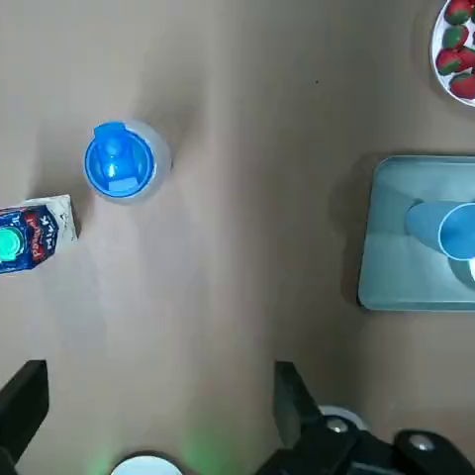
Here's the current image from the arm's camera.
> Shift needed to aim at the milk at (14, 241), excluding any forward motion?
left 181 millimeters; up 18 millimeters
> How far away does the milk at (14, 241) sit from the point where this was shot?
417 millimeters
